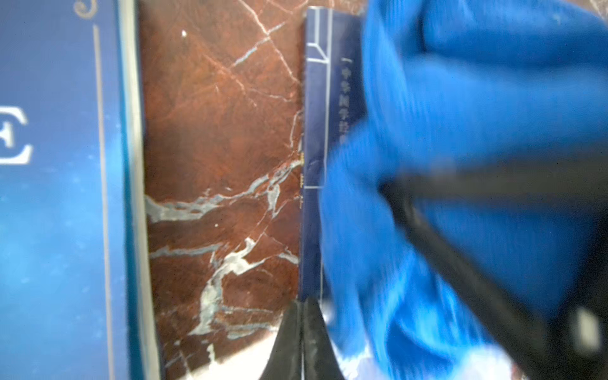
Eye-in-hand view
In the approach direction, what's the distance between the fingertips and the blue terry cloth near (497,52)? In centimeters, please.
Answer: 2.2
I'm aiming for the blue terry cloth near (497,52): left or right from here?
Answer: right
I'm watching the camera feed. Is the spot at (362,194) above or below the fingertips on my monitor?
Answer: above
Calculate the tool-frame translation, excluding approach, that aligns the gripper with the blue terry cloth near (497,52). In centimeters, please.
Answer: right: 6.6, then up: 9.4
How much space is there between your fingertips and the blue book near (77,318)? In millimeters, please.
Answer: 75
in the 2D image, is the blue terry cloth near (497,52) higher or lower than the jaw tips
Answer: higher
